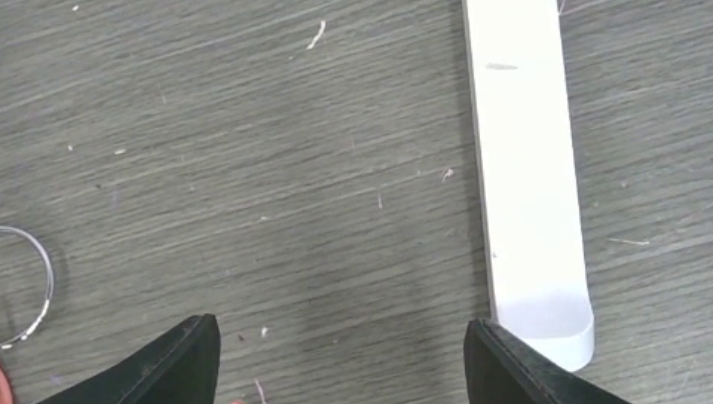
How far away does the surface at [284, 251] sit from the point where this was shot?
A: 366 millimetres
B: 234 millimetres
B
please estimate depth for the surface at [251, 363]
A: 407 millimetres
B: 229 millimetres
B
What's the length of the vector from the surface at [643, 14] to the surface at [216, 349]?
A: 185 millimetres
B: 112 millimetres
A
